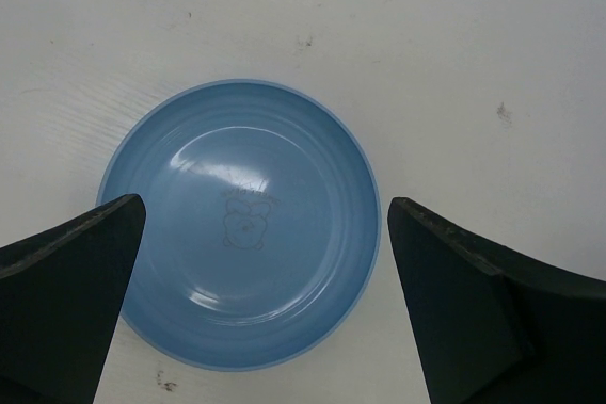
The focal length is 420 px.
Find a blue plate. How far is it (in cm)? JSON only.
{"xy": [254, 181], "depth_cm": 30.9}
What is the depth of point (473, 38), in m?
0.38
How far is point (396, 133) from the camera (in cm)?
34.7
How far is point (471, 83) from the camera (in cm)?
37.0
